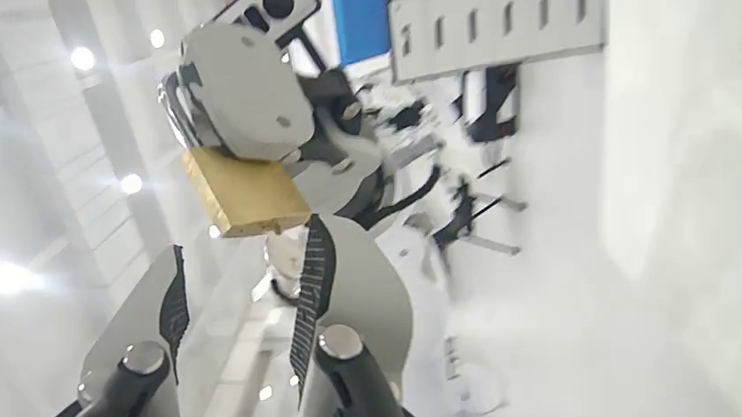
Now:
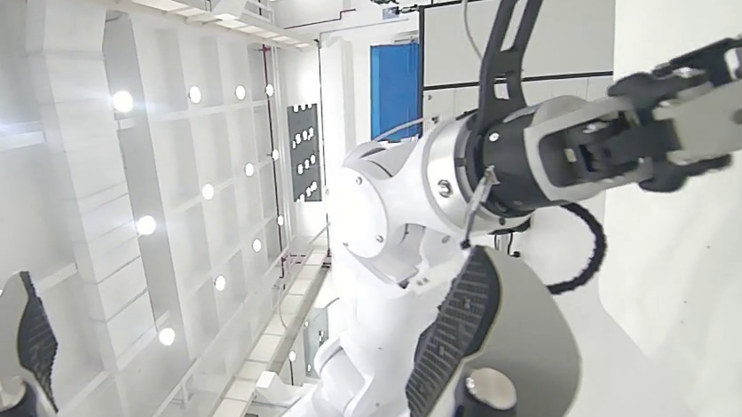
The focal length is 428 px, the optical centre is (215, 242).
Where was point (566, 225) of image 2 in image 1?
[560, 123]
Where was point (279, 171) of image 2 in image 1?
hidden
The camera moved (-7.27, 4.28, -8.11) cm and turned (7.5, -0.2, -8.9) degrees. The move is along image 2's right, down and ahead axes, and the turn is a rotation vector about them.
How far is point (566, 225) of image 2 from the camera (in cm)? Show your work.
Match in image 1: (560, 123)
Lens distortion: too large to triangulate
Depth by eye: about 261.7 cm
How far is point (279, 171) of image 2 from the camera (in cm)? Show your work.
Match in image 1: hidden, so can't triangulate
Depth by eye: about 757.7 cm
